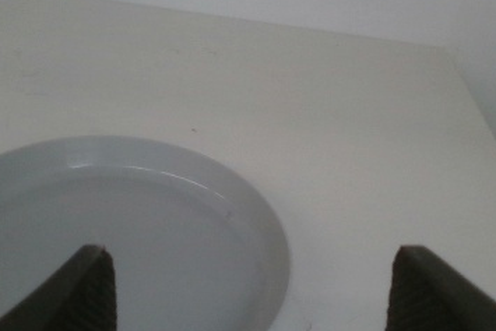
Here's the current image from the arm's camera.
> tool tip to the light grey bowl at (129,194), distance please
26.3 centimeters
